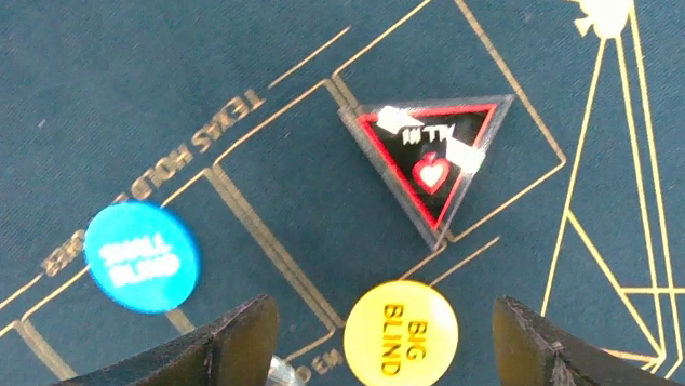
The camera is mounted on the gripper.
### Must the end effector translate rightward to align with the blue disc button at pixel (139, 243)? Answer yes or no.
No

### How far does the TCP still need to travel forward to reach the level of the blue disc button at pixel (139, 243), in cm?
5.0 cm

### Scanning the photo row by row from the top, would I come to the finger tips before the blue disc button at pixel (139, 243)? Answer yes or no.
No

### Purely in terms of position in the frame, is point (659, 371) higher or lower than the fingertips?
Lower

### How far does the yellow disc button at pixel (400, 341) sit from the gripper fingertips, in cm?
6.2 cm

